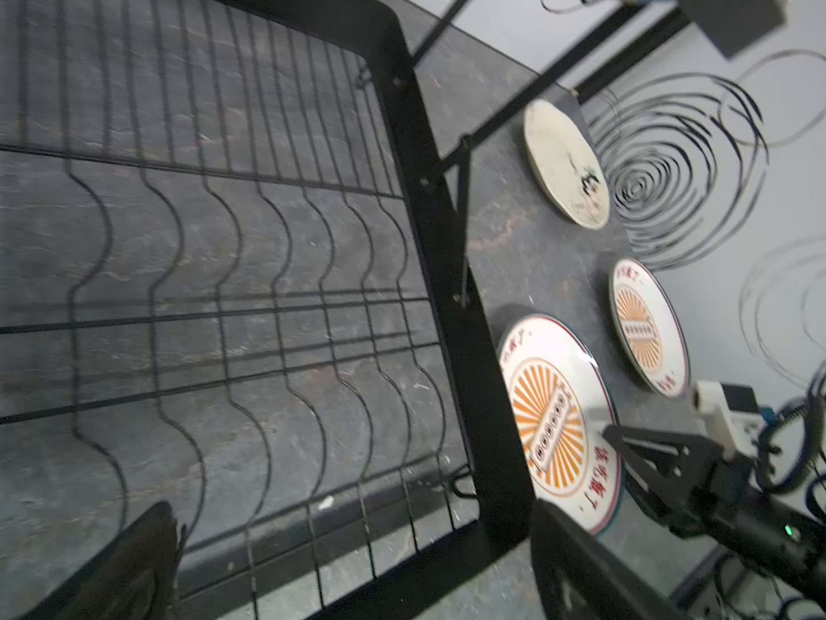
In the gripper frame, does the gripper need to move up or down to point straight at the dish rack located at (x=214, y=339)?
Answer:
down
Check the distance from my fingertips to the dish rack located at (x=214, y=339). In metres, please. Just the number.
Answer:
0.171
